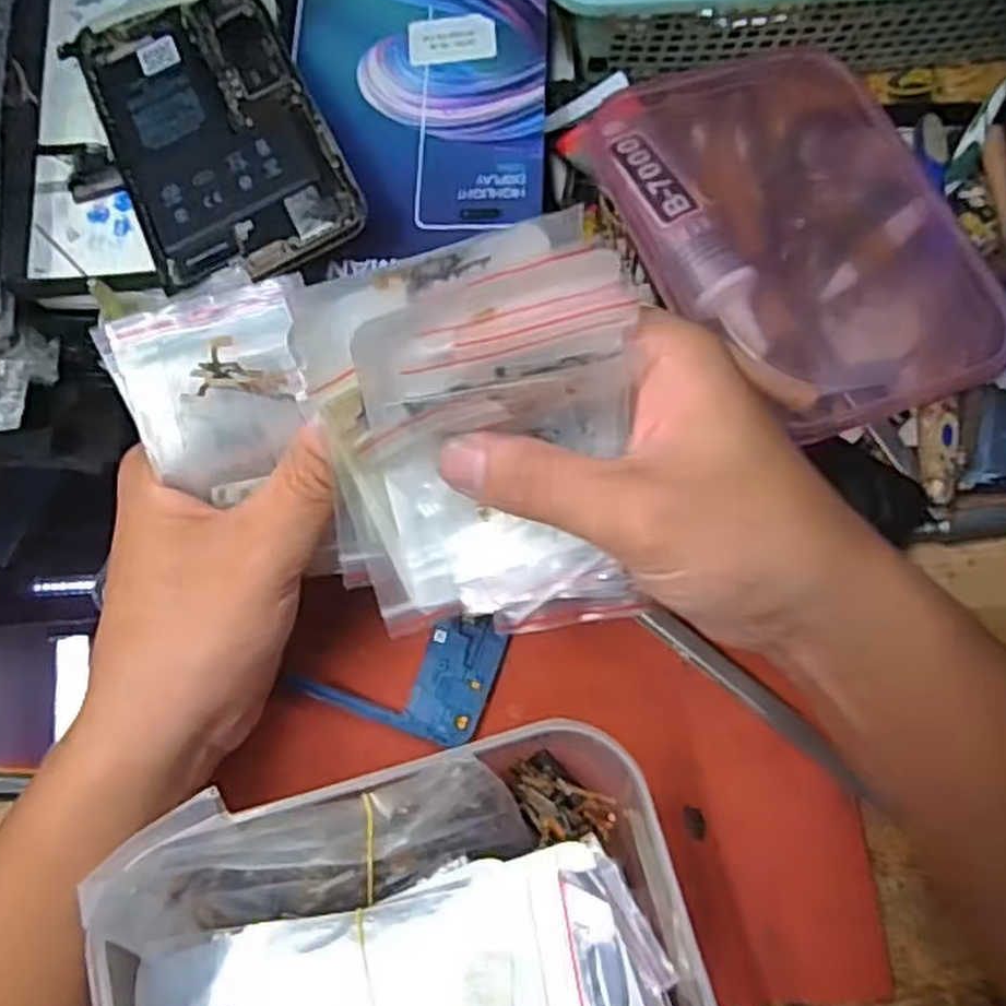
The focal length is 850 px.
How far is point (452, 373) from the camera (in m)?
0.241
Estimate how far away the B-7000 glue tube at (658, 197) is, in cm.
35.6
